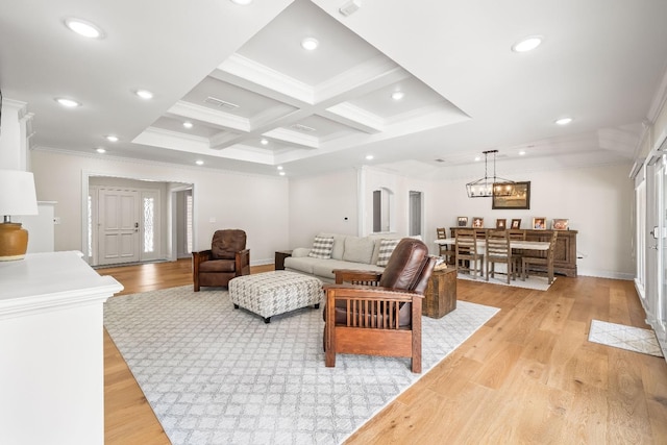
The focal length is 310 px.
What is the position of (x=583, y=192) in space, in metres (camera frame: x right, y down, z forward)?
(4.94, -0.60, 6.07)

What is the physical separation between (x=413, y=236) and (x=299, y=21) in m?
6.79

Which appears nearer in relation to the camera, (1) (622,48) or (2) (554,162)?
(1) (622,48)

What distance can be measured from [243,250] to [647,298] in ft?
17.5

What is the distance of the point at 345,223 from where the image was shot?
6.62m

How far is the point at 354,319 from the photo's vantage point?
2.37 m

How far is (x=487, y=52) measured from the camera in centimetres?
205

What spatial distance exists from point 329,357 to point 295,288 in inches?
48.9

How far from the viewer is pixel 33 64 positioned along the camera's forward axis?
218cm

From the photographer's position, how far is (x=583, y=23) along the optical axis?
1.75m

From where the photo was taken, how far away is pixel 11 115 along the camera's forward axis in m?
2.83

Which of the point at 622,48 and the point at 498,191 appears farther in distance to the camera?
the point at 498,191

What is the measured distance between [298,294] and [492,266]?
4.10 metres

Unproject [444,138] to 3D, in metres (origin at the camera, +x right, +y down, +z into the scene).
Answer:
(1.50, -1.14, 4.15)

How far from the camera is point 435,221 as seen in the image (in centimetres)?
815

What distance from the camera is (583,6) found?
162 centimetres

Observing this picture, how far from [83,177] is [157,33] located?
4.56 meters

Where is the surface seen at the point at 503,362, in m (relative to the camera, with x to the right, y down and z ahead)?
(1.36, 1.11, 2.45)

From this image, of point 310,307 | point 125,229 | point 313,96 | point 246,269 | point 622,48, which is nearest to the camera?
point 622,48

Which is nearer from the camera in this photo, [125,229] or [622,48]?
[622,48]

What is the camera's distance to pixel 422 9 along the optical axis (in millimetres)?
1630

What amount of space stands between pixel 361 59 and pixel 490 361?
2.68m

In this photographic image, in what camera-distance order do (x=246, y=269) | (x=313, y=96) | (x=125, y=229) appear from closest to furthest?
(x=313, y=96) → (x=246, y=269) → (x=125, y=229)
